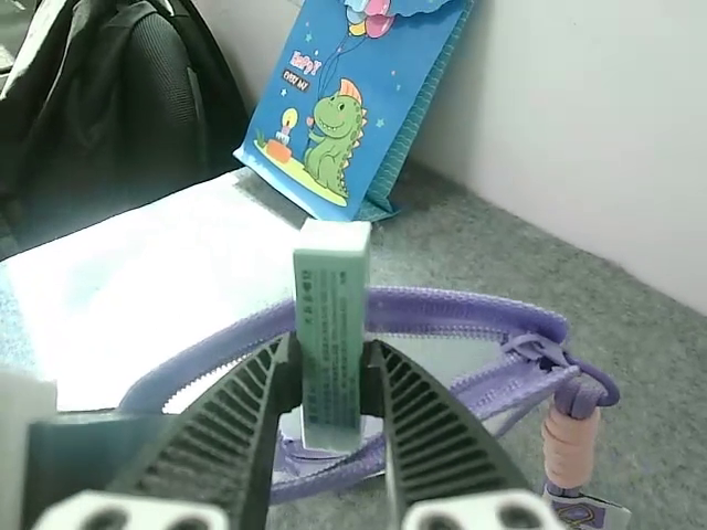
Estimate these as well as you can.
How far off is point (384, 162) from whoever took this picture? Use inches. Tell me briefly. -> Point (384, 162) appears at a camera distance of 17.8 inches.
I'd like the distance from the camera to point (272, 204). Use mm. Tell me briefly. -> Point (272, 204) has a depth from the camera of 515 millimetres.
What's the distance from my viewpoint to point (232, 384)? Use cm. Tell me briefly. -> The camera sees point (232, 384) at a depth of 10.5 centimetres.
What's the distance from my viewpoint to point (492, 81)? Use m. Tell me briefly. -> From the viewpoint of this photo, point (492, 81) is 0.455 metres away.
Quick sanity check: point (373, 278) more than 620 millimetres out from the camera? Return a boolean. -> false
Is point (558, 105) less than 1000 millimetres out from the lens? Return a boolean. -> true
